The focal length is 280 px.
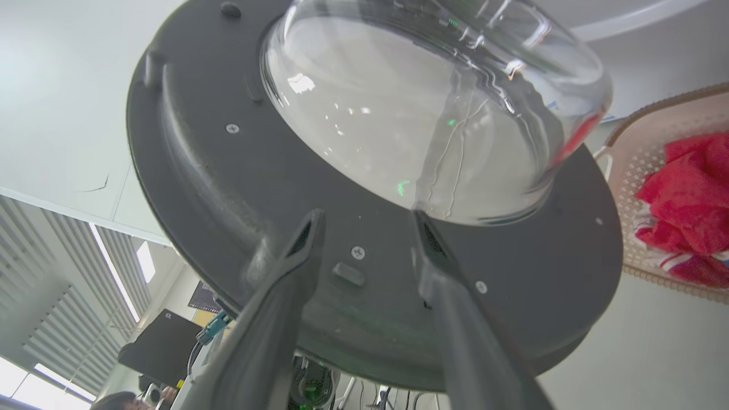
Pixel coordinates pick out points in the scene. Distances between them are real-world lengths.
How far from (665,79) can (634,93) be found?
0.054 metres

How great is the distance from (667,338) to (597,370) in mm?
125

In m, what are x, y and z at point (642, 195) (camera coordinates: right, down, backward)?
(0.397, -0.011, -0.381)

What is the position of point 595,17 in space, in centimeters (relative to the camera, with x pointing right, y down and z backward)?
(30.4, -24.0, -34.8)

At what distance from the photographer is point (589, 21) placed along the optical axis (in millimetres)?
356

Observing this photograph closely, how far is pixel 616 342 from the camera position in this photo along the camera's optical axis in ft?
1.456

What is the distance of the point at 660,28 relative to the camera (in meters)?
0.315

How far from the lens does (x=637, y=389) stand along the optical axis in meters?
0.398

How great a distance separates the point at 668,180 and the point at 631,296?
0.212 metres

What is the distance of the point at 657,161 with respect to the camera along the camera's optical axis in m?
0.391

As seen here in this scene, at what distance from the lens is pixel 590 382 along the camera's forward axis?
462 millimetres

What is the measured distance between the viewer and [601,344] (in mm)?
464

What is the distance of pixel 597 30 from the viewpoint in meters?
0.356

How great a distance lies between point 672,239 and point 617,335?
0.674 feet

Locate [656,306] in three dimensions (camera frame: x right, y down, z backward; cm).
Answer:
(45.4, 15.9, -40.8)

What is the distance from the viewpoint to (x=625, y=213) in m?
0.424
